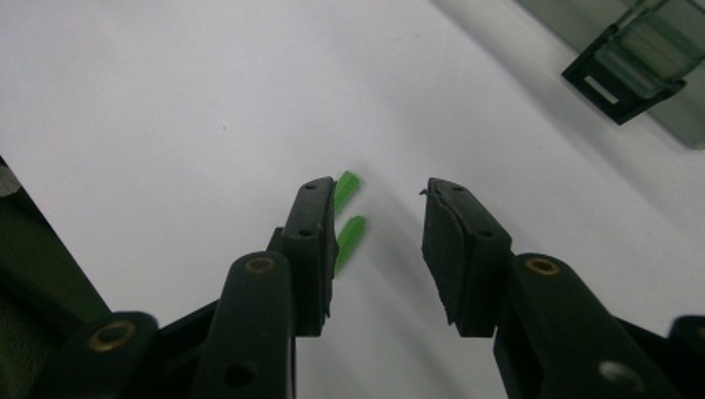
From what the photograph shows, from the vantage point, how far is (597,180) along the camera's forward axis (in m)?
0.13

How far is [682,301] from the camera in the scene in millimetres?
120

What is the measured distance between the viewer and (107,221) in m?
0.15

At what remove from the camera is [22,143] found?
0.16m

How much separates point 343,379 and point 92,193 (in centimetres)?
12.8

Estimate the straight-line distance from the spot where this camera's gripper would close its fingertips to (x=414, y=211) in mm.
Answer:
27

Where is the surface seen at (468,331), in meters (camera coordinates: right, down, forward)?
(0.026, 0.029, 0.079)

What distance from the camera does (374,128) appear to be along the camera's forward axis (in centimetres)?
14.0

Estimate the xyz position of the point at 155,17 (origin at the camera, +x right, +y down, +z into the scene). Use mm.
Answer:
(-86, -79, 156)

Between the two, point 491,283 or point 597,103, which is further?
point 597,103

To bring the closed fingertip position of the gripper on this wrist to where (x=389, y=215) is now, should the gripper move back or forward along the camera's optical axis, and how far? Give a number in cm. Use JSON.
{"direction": "forward", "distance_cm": 2.3}

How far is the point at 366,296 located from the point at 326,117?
7.1cm

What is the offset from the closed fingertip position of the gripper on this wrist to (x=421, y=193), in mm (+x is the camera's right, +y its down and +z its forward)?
(17, -9, 22)

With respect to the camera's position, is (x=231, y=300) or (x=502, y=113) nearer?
(x=231, y=300)

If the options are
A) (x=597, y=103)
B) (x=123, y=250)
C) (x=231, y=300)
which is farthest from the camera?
(x=123, y=250)

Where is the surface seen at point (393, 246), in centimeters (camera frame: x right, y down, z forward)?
(1.5, 1.8, 13.4)

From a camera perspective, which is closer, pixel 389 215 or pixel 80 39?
pixel 389 215

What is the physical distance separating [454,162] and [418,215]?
0.02 meters

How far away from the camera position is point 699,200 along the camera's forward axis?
123mm

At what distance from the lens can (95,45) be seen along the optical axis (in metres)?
0.16

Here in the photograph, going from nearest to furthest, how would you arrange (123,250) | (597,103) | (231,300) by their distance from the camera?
(231,300) < (597,103) < (123,250)

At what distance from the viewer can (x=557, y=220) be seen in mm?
128

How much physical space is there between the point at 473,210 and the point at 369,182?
0.192 feet

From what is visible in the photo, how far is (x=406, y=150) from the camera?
0.14 meters

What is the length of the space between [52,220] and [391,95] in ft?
0.50

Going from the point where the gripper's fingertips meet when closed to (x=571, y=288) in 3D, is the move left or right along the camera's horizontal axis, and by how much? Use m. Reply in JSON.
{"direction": "right", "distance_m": 0.030}

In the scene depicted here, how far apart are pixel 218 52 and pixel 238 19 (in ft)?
0.05
